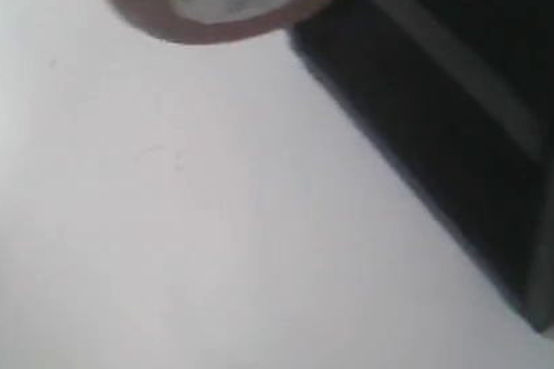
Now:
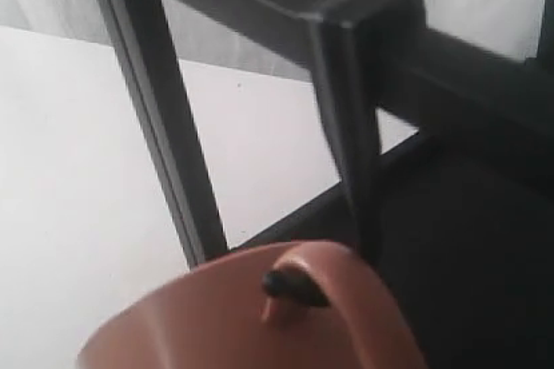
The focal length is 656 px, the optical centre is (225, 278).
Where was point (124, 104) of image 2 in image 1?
out of view
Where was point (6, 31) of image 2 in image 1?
out of view
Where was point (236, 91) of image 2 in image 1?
out of view
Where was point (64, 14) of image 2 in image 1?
out of view
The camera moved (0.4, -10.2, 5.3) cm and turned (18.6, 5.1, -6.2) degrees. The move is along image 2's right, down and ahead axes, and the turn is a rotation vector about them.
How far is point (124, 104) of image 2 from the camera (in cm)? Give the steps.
Same point in image 1: out of view, so can't triangulate
Estimated depth ~ 73.0 cm
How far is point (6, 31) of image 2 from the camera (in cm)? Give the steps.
Same point in image 1: out of view, so can't triangulate
Estimated depth ~ 92.6 cm
